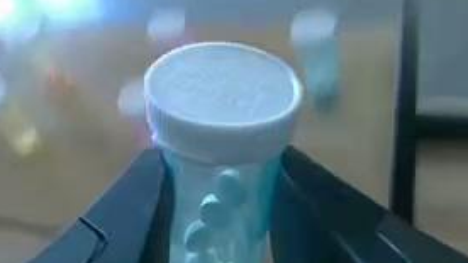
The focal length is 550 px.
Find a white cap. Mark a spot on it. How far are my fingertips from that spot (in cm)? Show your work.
Where the fingertips would meet: pixel (222, 170), depth: about 10.9 cm
White cap: pixel (219, 85), depth: about 10.0 cm
Ahead = object depth - fingertip depth = 10.0 - 10.9 = -0.9 cm
Right of the fingertips: about -0.1 cm
Down from the fingertips: about -1.7 cm
Total distance = sqrt(ahead^2 + right^2 + down^2) = sqrt((-0.9)^2 + (-0.1)^2 + (-1.7)^2) = 1.9 cm
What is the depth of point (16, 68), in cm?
49.5
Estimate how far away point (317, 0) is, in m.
1.928
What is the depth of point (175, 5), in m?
2.141
